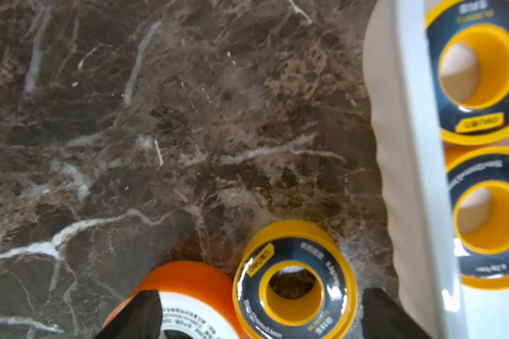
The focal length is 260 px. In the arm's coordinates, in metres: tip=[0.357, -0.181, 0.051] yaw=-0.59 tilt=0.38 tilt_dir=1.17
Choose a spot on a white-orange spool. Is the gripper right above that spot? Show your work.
White-orange spool: pixel (197, 324)
Where the gripper would land: (263, 267)
Offset right in the image: about -0.031 m
Offset up in the image: about -0.024 m
Image right, in the arm's axes = (cos(yaw), sin(yaw)) = (cos(-0.59), sin(-0.59)) = (0.831, -0.556)
Image up, in the arm's axes = (-sin(yaw), cos(yaw)) = (0.556, 0.831)
Move = offset right * image right + offset up * image up = -0.031 * (0.831, -0.556) + (-0.024) * (0.556, 0.831) = (-0.039, -0.003) m
New position = tip + move = (0.357, -0.181) + (-0.039, -0.003) = (0.318, -0.184) m
Length of the move = sqrt((-0.039)^2 + (-0.003)^2) = 0.039 m
Lined up (within 0.02 m)? 0.039 >= 0.02, so no
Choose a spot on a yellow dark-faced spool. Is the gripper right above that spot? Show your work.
Yellow dark-faced spool: pixel (295, 286)
Where the gripper would land: (263, 267)
Offset right in the image: about 0.015 m
Offset up in the image: about -0.019 m
Image right, in the arm's axes = (cos(yaw), sin(yaw)) = (cos(-0.59), sin(-0.59)) = (0.831, -0.556)
Image up, in the arm's axes = (-sin(yaw), cos(yaw)) = (0.556, 0.831)
Move = offset right * image right + offset up * image up = 0.015 * (0.831, -0.556) + (-0.019) * (0.556, 0.831) = (0.002, -0.024) m
New position = tip + move = (0.357, -0.181) + (0.002, -0.024) = (0.359, -0.205) m
Length of the move = sqrt(0.002^2 + (-0.024)^2) = 0.024 m
Lined up (within 0.02 m)? 0.024 >= 0.02, so no
